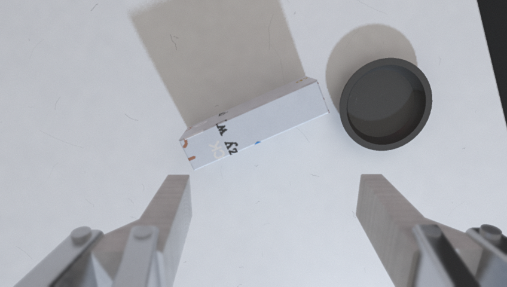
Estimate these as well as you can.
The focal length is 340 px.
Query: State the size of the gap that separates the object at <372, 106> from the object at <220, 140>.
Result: 1.3 centimetres
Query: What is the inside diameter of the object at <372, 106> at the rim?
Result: 4.8 centimetres
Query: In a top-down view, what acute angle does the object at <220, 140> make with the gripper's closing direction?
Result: 24°
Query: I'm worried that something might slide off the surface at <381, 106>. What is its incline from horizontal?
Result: 0°
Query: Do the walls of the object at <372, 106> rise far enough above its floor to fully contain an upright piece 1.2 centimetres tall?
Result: nope
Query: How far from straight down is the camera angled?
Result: 15°
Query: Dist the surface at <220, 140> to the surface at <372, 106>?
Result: 10.0 centimetres
